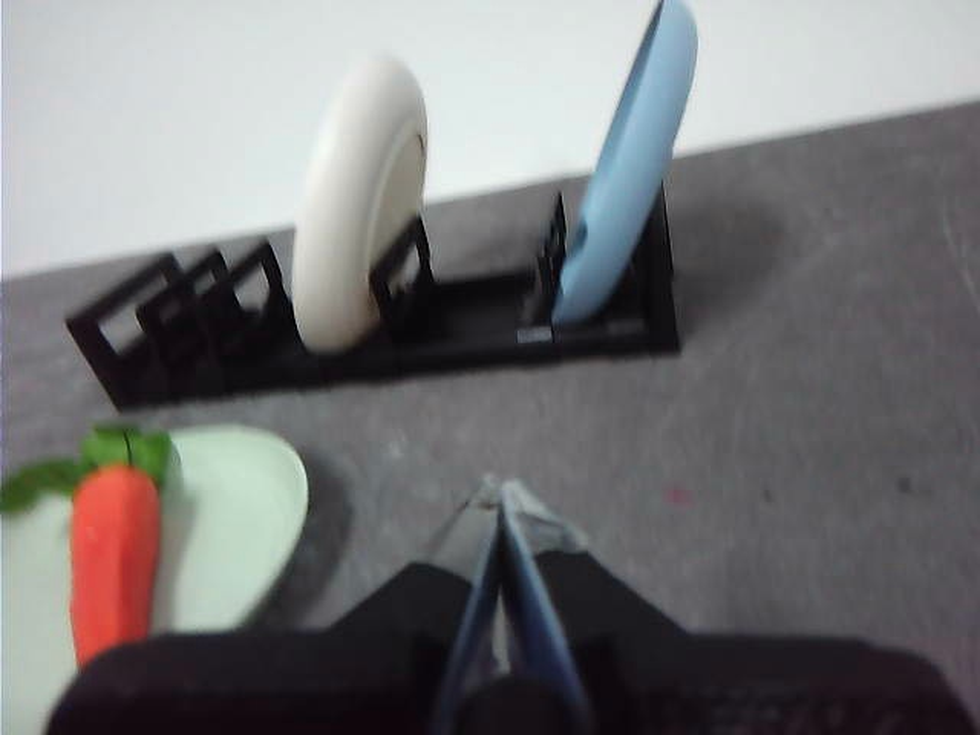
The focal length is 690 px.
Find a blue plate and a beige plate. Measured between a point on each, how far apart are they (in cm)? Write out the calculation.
Blue plate: at (628, 153), depth ≈ 34.5 cm
Beige plate: at (356, 201), depth ≈ 37.5 cm
Gap in the image plane ≈ 14.3 cm
Depth gap = 37.5 - 34.5 = 3.0 cm
Distance = √(gap in the image plane² + depth gap²) = √(14.3² + 3.0²) = 14.6 cm
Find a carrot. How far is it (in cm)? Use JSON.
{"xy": [112, 556], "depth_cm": 30.9}
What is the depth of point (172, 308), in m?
0.484
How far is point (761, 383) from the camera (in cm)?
35.9
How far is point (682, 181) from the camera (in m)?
0.645
